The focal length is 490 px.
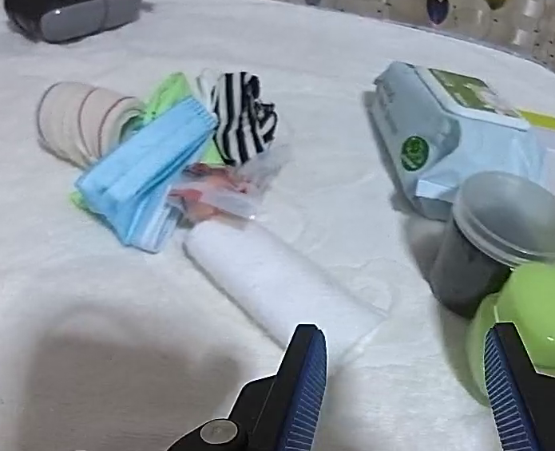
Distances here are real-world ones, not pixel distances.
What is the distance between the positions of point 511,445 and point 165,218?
0.674 feet

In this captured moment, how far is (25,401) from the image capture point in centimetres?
18.2

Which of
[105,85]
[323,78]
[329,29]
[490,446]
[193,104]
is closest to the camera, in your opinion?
[490,446]

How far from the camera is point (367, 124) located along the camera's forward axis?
387mm

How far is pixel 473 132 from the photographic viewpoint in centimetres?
27.3

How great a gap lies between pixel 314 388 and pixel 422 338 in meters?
0.147

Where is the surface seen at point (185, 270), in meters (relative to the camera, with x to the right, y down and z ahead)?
(-0.048, 0.023, 0.251)

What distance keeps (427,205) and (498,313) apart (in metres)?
0.114

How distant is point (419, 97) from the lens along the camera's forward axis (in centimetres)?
31.6

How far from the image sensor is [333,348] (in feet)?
0.683

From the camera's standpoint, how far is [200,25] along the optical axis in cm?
49.6

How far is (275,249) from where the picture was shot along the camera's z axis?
24.1 centimetres

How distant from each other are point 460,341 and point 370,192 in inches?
4.77

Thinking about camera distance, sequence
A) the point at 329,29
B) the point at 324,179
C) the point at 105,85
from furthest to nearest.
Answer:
the point at 329,29 → the point at 105,85 → the point at 324,179

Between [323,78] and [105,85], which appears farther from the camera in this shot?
[323,78]

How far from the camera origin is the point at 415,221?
0.305 m

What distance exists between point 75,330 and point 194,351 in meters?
0.058

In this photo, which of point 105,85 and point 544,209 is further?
point 105,85

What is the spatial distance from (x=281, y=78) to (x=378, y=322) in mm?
274

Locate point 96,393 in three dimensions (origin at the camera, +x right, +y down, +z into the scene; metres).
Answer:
(-0.081, 0.070, 0.193)

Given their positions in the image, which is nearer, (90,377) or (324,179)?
(90,377)

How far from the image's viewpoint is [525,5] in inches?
28.78

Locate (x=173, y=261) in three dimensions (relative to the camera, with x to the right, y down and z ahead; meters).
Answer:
(-0.055, 0.019, 0.255)
